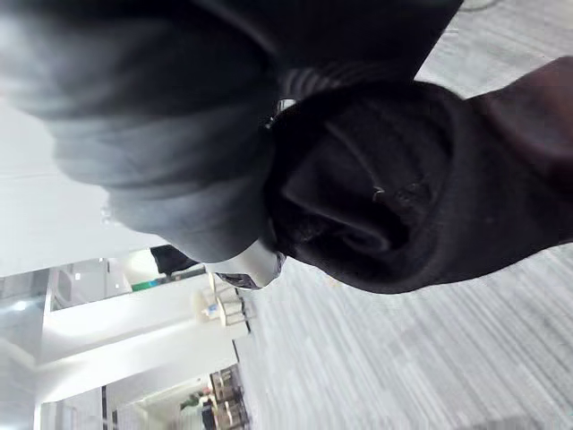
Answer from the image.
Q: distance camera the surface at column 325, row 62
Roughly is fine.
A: Somewhere near 63 millimeters.
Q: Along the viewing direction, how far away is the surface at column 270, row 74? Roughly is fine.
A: Looks like 54 millimeters.
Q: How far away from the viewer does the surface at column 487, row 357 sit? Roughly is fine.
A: The camera is 736 millimeters from the surface at column 487, row 357.
